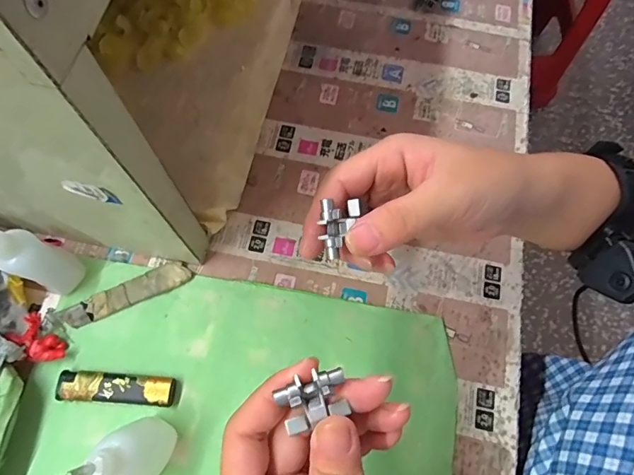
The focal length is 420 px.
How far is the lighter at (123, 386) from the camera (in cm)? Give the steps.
Edge pixels: (57, 383), (176, 391)
Actual size parallel to the image plane ~ 8.3 cm
Apparent size = sqrt((176 - 57)**2 + (391 - 383)**2) = 119 px
Distance = focal length * actual size / apparent size = 420 * 8.3 / 119 = 29.3 cm
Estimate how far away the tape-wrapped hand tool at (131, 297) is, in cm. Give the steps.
Edge pixels: (60, 322), (188, 268)
Actual size parallel to the image plane ~ 10.5 cm
Apparent size = sqrt((188 - 60)**2 + (322 - 268)**2) = 139 px
Distance = focal length * actual size / apparent size = 420 * 10.5 / 139 = 31.7 cm
